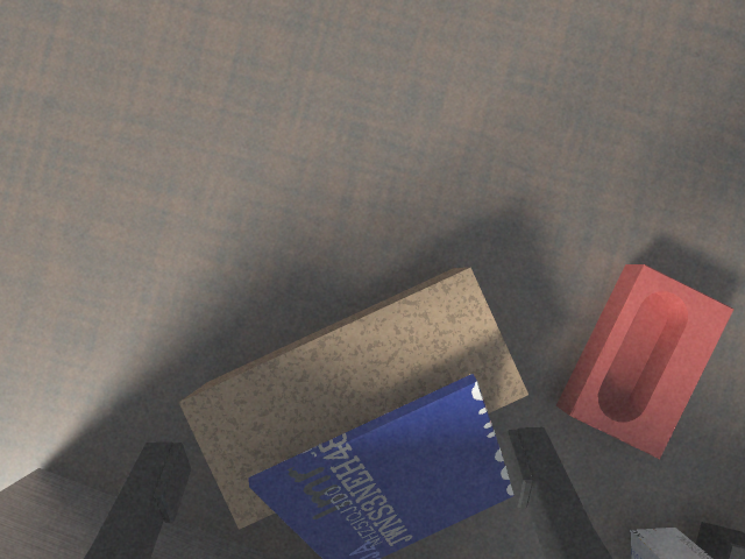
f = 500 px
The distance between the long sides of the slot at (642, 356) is 0.020 meters.
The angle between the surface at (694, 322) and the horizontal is 1°.
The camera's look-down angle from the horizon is 89°.
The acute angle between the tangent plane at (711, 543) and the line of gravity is 0°.
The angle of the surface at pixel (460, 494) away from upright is 54°.
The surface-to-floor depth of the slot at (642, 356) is 0.013 meters.
